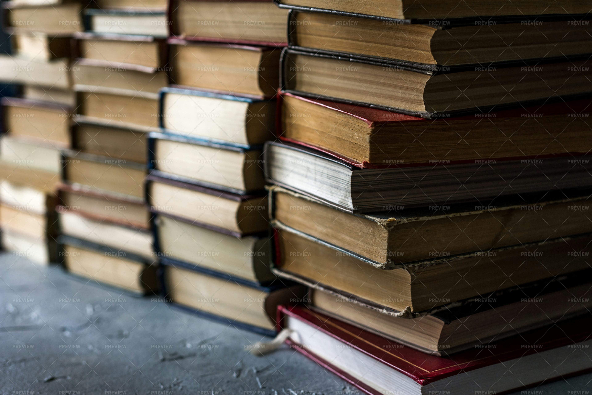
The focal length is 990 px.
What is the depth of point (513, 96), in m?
0.729
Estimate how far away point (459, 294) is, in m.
0.733
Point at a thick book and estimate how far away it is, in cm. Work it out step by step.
Pixel: (225, 296)
Edges: (160, 281), (300, 300)
Size in pixels = √((300 − 160)² + (300 − 281)²) = 141 px
True size ≈ 12.0 cm
Distance = focal length × true size ÷ size in pixels = 990 × 12.0 ÷ 141 = 84.3 cm
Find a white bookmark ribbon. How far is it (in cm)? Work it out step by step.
Pixel: (271, 345)
Edges: (252, 353), (293, 330)
Size in pixels = √((293 − 252)² + (353 − 330)²) = 47 px
True size ≈ 3.8 cm
Distance = focal length × true size ÷ size in pixels = 990 × 3.8 ÷ 47 = 80.0 cm
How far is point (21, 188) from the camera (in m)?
1.009
